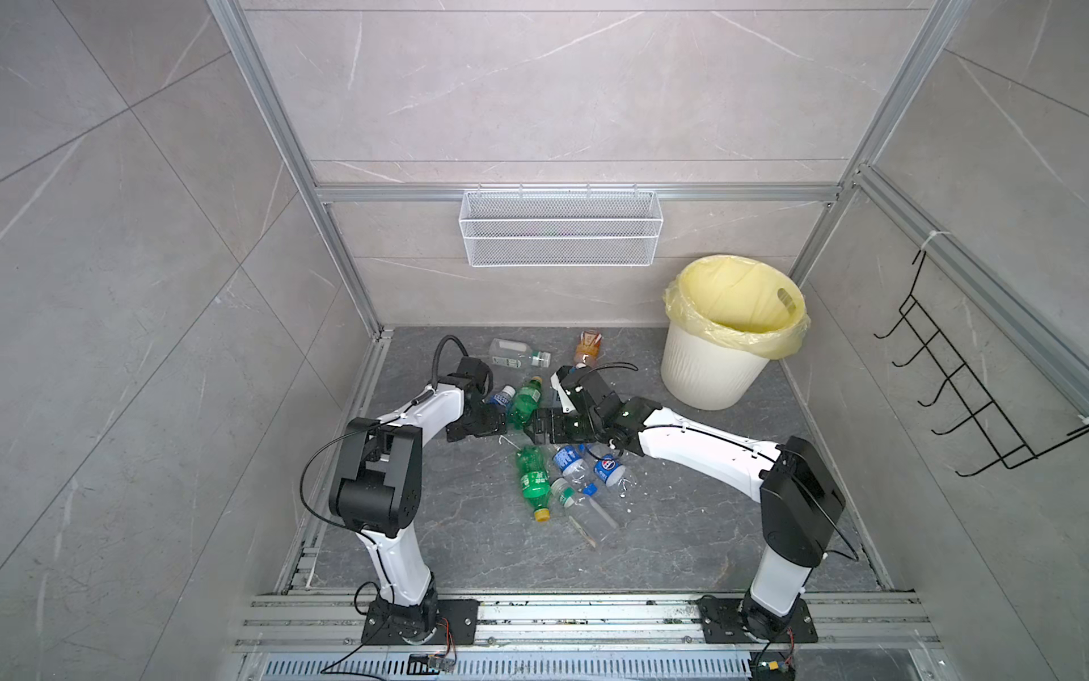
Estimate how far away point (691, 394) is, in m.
1.01
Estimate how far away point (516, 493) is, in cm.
90.6
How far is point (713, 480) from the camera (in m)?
0.93
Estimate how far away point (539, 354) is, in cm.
110.7
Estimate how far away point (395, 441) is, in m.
0.51
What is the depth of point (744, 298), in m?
1.01
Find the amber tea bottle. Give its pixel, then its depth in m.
(589, 341), 1.122 m
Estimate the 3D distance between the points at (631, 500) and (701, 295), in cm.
52.9
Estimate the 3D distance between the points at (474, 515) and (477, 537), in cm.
4.9
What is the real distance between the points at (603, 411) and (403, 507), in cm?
32.0
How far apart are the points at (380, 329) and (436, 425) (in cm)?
74.7
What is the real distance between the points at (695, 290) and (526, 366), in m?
0.47
